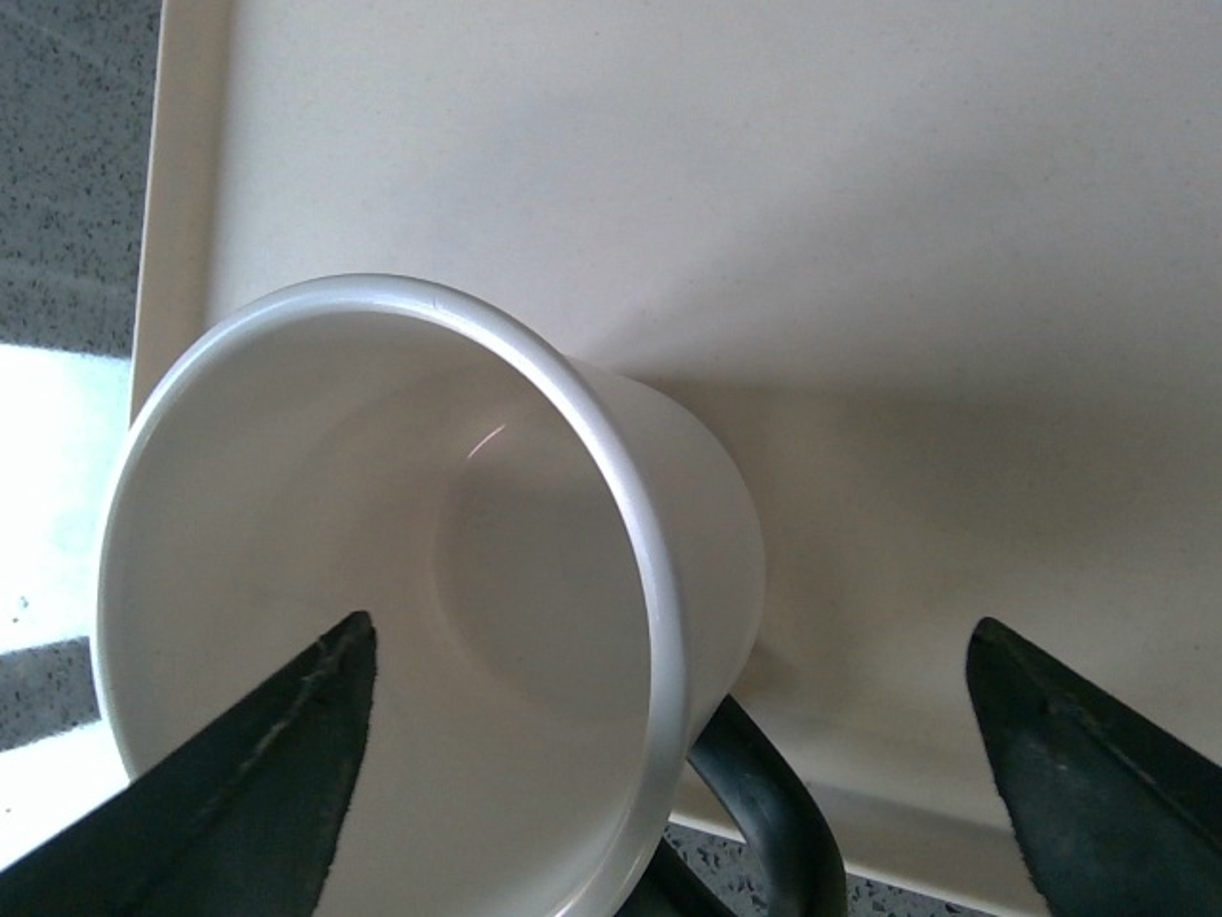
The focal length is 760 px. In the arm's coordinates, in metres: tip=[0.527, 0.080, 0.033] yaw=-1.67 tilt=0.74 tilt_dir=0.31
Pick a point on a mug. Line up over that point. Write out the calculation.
Mug: at (371, 444)
Where the gripper would land: (671, 638)
Offset right in the image ≈ -0.071 m
Offset up in the image ≈ 0.034 m
Image right, in the arm's axes = (cos(yaw), sin(yaw)) = (cos(-1.67), sin(-1.67)) = (-0.099, -0.995)
Image up, in the arm's axes = (-sin(yaw), cos(yaw)) = (0.995, -0.099)
Move = offset right × image right + offset up × image up = -0.071 × (-0.099, -0.995) + 0.034 × (0.995, -0.099) = (0.041, 0.067) m
Goal = tip + move = (0.527, 0.080) + (0.041, 0.067) = (0.568, 0.147) m
Length of the move = √(0.041² + 0.067²) = 0.079 m
Lined up to begin with (within 0.02 m)? 0.079 ≥ 0.02, so no
